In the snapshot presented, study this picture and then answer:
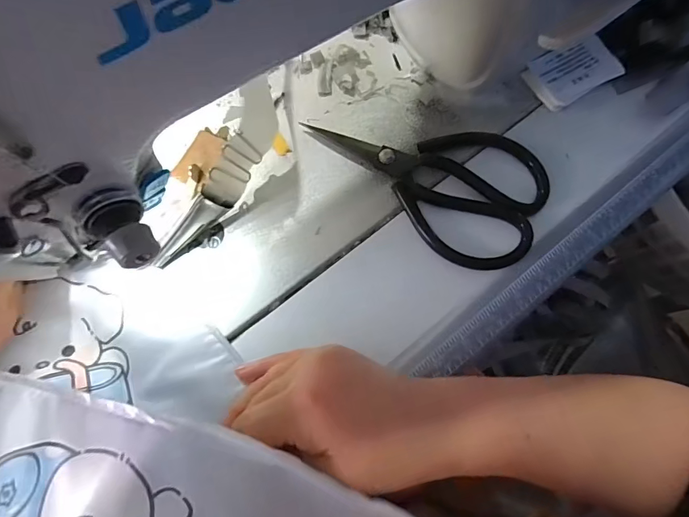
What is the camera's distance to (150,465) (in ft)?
0.582

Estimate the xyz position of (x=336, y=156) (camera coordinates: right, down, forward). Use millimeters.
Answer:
(-5, -79, 309)

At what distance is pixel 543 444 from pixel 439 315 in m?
0.096

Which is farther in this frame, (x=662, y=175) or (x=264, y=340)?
(x=662, y=175)

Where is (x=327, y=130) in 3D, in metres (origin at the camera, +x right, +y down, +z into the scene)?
(-0.013, -0.100, 0.314)

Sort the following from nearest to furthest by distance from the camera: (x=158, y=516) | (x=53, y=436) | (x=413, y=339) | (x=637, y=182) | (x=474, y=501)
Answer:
(x=158, y=516)
(x=53, y=436)
(x=413, y=339)
(x=637, y=182)
(x=474, y=501)

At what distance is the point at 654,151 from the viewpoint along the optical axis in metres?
0.294

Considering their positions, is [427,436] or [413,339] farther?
[413,339]

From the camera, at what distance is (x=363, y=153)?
0.308m

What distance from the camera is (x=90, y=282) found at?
0.279 m

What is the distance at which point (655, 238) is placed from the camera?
489mm

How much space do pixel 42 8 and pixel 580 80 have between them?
34.0 cm

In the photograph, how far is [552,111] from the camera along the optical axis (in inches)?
12.17

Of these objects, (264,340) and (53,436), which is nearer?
(53,436)

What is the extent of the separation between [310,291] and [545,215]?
0.588ft

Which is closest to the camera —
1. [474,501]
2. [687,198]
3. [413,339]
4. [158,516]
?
[158,516]

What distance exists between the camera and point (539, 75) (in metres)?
0.310

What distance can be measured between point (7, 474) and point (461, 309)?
0.262 metres

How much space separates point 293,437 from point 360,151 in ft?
0.677

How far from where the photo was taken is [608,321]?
0.584 metres

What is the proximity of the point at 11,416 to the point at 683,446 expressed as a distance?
0.387m

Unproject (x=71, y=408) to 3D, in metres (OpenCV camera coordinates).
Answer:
(-0.134, 0.074, 0.207)

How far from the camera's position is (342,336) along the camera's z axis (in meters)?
0.277
